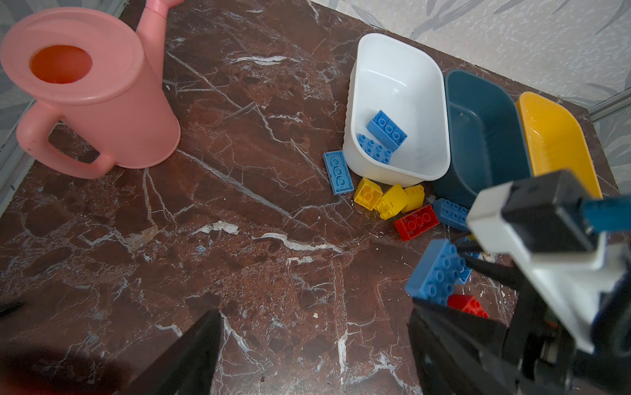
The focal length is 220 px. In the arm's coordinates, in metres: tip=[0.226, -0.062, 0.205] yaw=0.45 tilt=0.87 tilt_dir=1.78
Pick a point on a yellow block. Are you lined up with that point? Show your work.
Yellow block: at (369, 192)
Where the gripper would land if it went straight down: (271, 299)
Error right in the picture ≈ 0.134 m
Error up in the picture ≈ 0.135 m
Picture right, in the arm's axes = (cos(yaw), sin(yaw)) = (cos(0.45), sin(0.45)) = (0.900, 0.435)
Picture up, in the arm's axes = (-sin(yaw), cos(yaw)) = (-0.435, 0.900)
Move = error right * picture right + error up * picture up = 0.134 * (0.900, 0.435) + 0.135 * (-0.435, 0.900) = (0.062, 0.180) m
New position = tip + move = (0.226, -0.062) + (0.062, 0.180) = (0.288, 0.118) m
Distance to move = sqrt(0.062^2 + 0.180^2) = 0.190 m
Lined up (within 0.02 m)? 0.190 >= 0.02, so no
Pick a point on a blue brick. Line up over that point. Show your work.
Blue brick: at (340, 180)
Where the gripper would land if it went straight down: (271, 299)
Error right in the picture ≈ 0.096 m
Error up in the picture ≈ 0.157 m
Picture right, in the arm's axes = (cos(yaw), sin(yaw)) = (cos(0.45), sin(0.45)) = (0.900, 0.435)
Picture up, in the arm's axes = (-sin(yaw), cos(yaw)) = (-0.435, 0.900)
Move = error right * picture right + error up * picture up = 0.096 * (0.900, 0.435) + 0.157 * (-0.435, 0.900) = (0.018, 0.183) m
New position = tip + move = (0.226, -0.062) + (0.018, 0.183) = (0.244, 0.121) m
Distance to move = sqrt(0.018^2 + 0.183^2) = 0.184 m
Lined up before the move (within 0.02 m)? 0.184 >= 0.02, so no
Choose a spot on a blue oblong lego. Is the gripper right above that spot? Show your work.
Blue oblong lego: at (452, 214)
Where the gripper would land if it went straight down: (271, 299)
Error right in the picture ≈ 0.284 m
Error up in the picture ≈ 0.115 m
Picture right, in the arm's axes = (cos(yaw), sin(yaw)) = (cos(0.45), sin(0.45)) = (0.900, 0.435)
Picture up, in the arm's axes = (-sin(yaw), cos(yaw)) = (-0.435, 0.900)
Move = error right * picture right + error up * picture up = 0.284 * (0.900, 0.435) + 0.115 * (-0.435, 0.900) = (0.206, 0.227) m
New position = tip + move = (0.226, -0.062) + (0.206, 0.227) = (0.432, 0.165) m
Distance to move = sqrt(0.206^2 + 0.227^2) = 0.307 m
Lined up (within 0.02 m)? 0.307 >= 0.02, so no
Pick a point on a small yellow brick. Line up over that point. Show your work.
Small yellow brick: at (415, 192)
Where the gripper would land if it went straight down: (271, 299)
Error right in the picture ≈ 0.210 m
Error up in the picture ≈ 0.140 m
Picture right, in the arm's axes = (cos(yaw), sin(yaw)) = (cos(0.45), sin(0.45)) = (0.900, 0.435)
Picture up, in the arm's axes = (-sin(yaw), cos(yaw)) = (-0.435, 0.900)
Move = error right * picture right + error up * picture up = 0.210 * (0.900, 0.435) + 0.140 * (-0.435, 0.900) = (0.128, 0.217) m
New position = tip + move = (0.226, -0.062) + (0.128, 0.217) = (0.354, 0.155) m
Distance to move = sqrt(0.128^2 + 0.217^2) = 0.252 m
Lined up before the move (within 0.02 m)? 0.252 >= 0.02, so no
